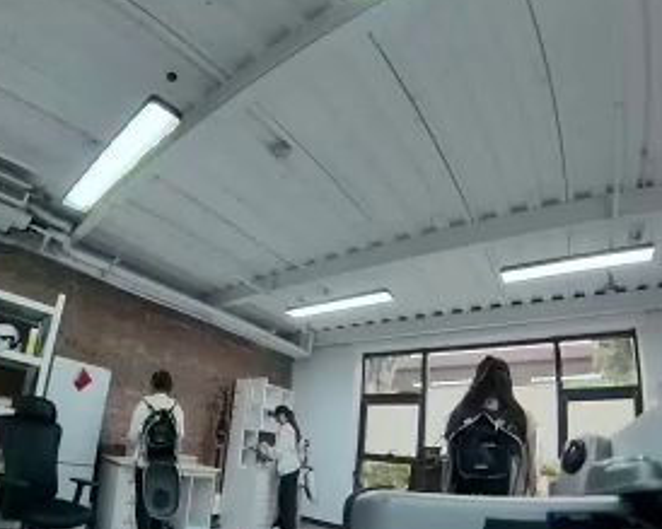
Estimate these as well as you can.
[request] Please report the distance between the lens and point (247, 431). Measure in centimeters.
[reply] 433.7 cm.
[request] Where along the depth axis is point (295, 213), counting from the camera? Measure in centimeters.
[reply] 313.8 cm.
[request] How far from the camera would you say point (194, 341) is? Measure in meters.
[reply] 4.319 m.
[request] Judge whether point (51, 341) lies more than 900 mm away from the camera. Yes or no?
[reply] Yes.
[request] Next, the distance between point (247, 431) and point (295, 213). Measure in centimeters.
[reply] 295.7 cm.
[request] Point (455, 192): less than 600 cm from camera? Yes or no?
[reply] Yes.
